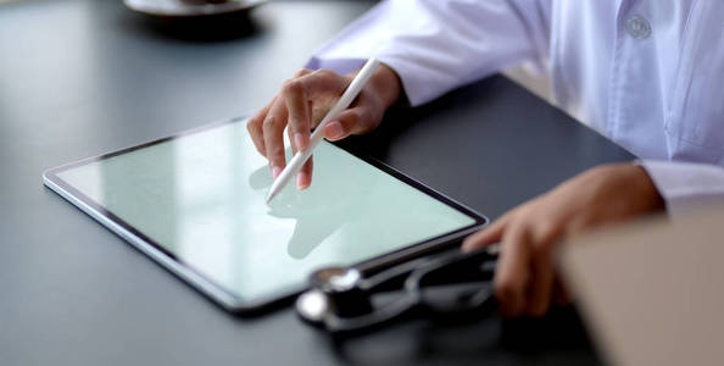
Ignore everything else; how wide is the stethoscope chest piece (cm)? The width of the stethoscope chest piece is 4.8cm.
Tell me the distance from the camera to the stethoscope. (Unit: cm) The scene depth at the stethoscope is 92.7cm.
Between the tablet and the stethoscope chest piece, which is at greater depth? Comparing how far the tablet and the stethoscope chest piece are from the camera, the farther is the tablet.
